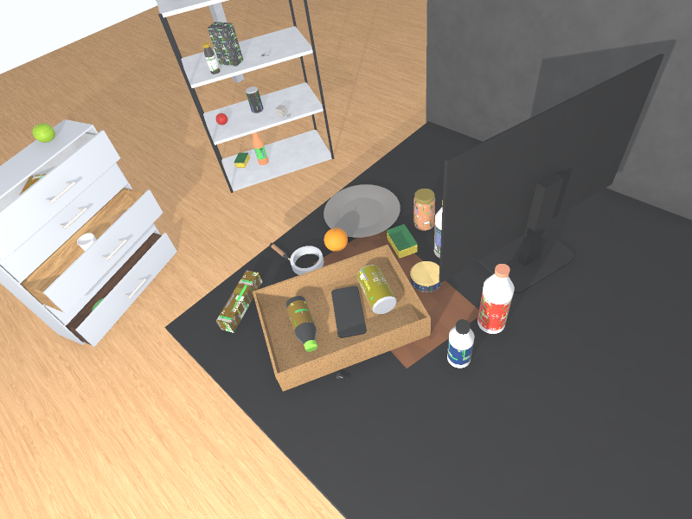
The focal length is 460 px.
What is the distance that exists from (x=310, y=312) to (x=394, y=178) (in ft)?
1.976

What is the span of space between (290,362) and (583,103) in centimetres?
86.2

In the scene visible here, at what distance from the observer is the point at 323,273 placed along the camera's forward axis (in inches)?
48.18

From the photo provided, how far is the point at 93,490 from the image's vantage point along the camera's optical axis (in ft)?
5.185

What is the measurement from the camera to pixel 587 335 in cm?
107.5

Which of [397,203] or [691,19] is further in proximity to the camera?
[397,203]

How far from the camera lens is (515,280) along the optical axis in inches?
46.81

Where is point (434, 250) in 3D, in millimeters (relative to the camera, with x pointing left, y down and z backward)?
(-250, -26, -1287)

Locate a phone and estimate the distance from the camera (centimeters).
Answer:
[349,311], 118.6 centimeters

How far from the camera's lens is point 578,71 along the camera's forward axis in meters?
1.228

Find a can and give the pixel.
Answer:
(376, 289)

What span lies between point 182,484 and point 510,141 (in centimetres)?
148.6

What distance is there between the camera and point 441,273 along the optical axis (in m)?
1.066

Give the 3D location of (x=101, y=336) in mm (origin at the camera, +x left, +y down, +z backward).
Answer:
(1063, 333, -1989)

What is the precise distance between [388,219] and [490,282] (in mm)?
462

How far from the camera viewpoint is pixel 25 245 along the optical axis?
165.0 centimetres

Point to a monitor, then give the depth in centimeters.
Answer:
(529, 179), 100.7 centimeters

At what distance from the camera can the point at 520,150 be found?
920mm

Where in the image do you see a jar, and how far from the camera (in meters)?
(424, 209), 1.288 meters

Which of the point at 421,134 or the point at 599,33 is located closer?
the point at 599,33

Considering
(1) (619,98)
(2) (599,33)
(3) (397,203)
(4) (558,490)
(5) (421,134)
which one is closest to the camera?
(4) (558,490)
